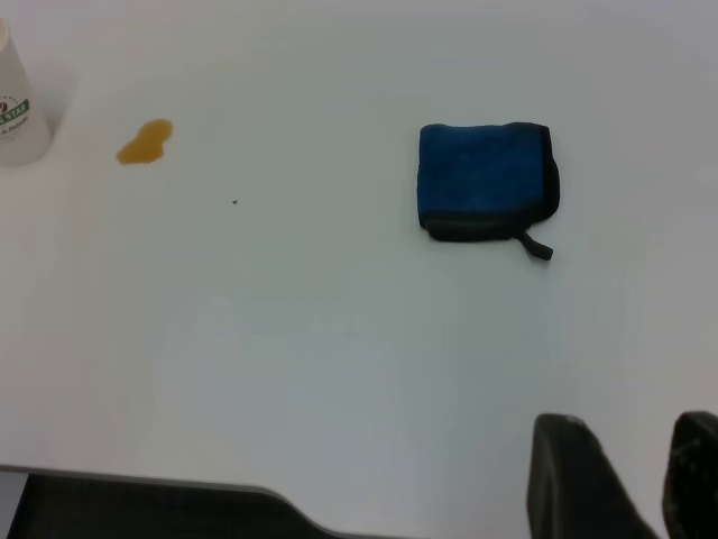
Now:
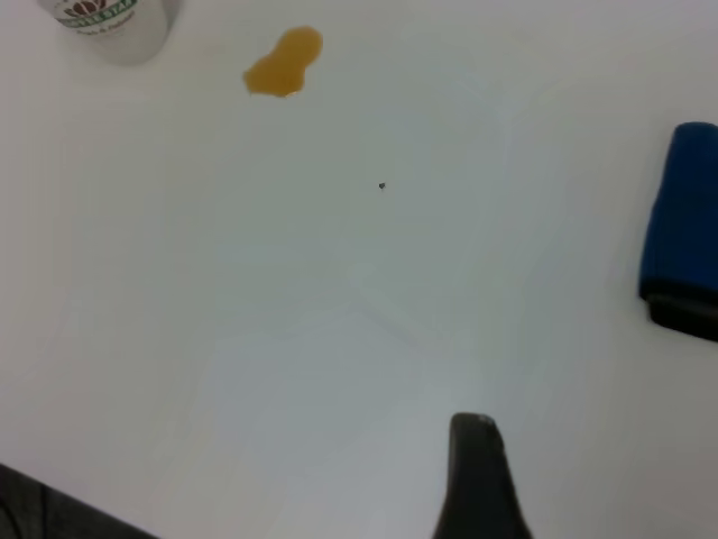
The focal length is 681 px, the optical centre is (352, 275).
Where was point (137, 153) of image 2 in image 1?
[38, 218]
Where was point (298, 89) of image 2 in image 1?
[160, 156]
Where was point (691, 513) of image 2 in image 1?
[489, 343]
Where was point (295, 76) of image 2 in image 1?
[156, 149]
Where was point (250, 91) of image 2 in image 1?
[123, 163]
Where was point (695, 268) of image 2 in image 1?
[449, 200]
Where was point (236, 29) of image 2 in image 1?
[105, 129]
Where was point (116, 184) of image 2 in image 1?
[23, 242]
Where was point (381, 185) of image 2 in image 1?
[234, 202]
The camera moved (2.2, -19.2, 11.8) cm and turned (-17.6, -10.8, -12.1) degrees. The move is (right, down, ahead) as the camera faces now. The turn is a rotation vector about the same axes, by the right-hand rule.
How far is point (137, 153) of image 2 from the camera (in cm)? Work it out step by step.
Same point in image 1: (38, 218)
Lens distortion: small
Without the rotation = (38, 218) rotated by (17.6, 10.8, 12.1) degrees = (204, -48)
Disparity in y = -48 − 153 = -201 px
Pixels from centre = -48 − 275 = -323 px
Depth = (focal length × move down − pixels from centre × move ahead) ÷ disparity = (681 × (-19.2) − (-323) × 11.8) ÷ (-201) = (-13075.2 − (-3811.4)) ÷ (-201) = -9263.8 ÷ (-201) = 46.1 cm
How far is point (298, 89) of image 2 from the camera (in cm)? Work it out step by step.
Same point in image 1: (160, 156)
Lens distortion: small
Without the rotation = (160, 156) rotated by (17.6, 10.8, 12.1) degrees = (334, -99)
Disparity in y = -99 − 89 = -188 px
Pixels from centre = -99 − 275 = -374 px
Depth = (focal length × move down − pixels from centre × move ahead) ÷ disparity = (681 × (-19.2) − (-374) × 11.8) ÷ (-188) = (-13075.2 − (-4413.2)) ÷ (-188) = -8662 ÷ (-188) = 46.1 cm
